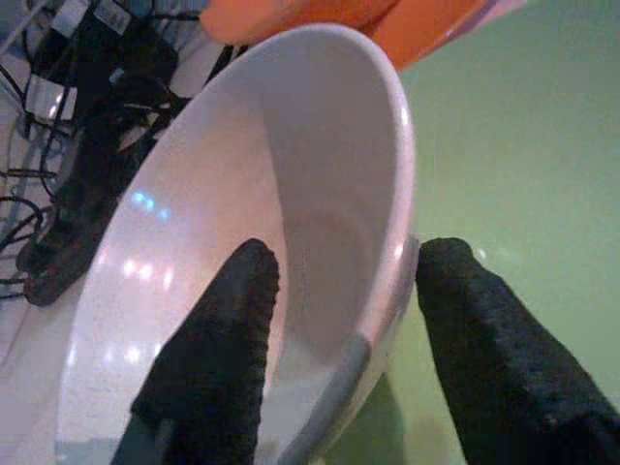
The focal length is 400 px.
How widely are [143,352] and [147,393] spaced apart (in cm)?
12.1

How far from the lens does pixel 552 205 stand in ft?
0.402

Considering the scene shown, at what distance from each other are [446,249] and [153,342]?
0.138 metres

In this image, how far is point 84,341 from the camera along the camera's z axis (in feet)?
0.531

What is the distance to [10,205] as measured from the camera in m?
0.486

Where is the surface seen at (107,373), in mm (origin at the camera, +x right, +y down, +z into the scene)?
(-84, 57, 158)

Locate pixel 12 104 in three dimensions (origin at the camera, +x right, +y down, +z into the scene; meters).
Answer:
(-0.399, -0.174, 0.514)

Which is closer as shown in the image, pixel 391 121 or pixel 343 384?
pixel 343 384

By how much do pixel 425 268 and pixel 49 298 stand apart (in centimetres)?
44.5

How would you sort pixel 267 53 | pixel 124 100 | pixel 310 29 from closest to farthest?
1. pixel 310 29
2. pixel 267 53
3. pixel 124 100

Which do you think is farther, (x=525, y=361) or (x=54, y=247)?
(x=54, y=247)

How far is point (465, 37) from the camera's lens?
161mm

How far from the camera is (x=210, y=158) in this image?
0.183 m

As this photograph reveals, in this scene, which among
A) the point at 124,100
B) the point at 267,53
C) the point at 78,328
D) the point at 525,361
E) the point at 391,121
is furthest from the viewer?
the point at 124,100

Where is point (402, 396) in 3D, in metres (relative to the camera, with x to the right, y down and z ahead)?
(0.029, 0.052, 0.125)

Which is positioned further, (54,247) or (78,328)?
(54,247)

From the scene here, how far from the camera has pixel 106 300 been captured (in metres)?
0.173

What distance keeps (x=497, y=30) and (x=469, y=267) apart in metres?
0.121

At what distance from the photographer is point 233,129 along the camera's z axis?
17.7 centimetres

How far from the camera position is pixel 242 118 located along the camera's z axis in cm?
17.2

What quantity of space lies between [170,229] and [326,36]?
4.61 inches

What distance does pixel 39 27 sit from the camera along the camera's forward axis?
1.580 ft

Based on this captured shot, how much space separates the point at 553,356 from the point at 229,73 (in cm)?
15.0
